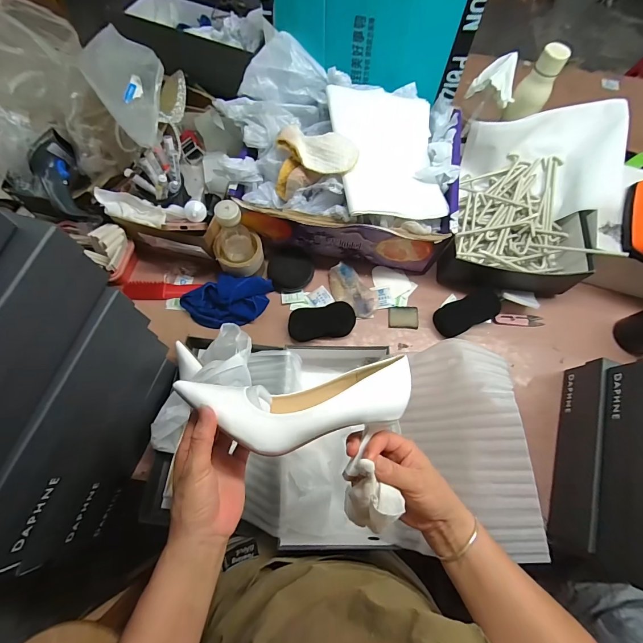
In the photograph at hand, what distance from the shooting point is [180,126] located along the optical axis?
29.64 inches

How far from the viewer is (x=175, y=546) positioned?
291mm

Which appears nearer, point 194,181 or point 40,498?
point 40,498

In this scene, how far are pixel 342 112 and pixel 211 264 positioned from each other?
0.370 meters

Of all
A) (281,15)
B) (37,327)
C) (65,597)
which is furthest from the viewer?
(65,597)

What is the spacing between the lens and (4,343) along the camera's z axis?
0.284m

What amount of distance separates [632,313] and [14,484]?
102.1cm

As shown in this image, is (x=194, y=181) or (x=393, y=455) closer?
(x=393, y=455)

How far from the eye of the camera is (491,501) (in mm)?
397

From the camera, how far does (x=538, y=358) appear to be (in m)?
0.667

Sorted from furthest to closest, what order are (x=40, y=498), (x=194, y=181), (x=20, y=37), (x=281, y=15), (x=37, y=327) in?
1. (x=194, y=181)
2. (x=281, y=15)
3. (x=20, y=37)
4. (x=40, y=498)
5. (x=37, y=327)

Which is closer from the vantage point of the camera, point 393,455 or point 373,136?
point 393,455

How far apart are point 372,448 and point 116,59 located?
0.653 meters

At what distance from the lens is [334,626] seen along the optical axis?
0.305m

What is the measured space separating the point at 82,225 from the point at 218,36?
1.445 feet

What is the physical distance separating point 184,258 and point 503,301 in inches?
25.48

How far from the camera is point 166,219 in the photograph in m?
0.641

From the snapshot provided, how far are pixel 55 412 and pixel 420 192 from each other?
61.4 centimetres

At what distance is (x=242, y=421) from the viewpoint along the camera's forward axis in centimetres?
32.1

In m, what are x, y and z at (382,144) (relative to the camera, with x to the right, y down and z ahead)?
(0.111, -0.321, 0.614)

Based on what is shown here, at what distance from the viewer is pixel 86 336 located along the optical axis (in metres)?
0.360

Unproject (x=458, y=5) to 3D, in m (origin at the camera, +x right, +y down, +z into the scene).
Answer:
(0.211, -0.487, 0.523)

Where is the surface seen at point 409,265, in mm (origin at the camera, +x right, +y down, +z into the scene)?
(178, -113, 686)
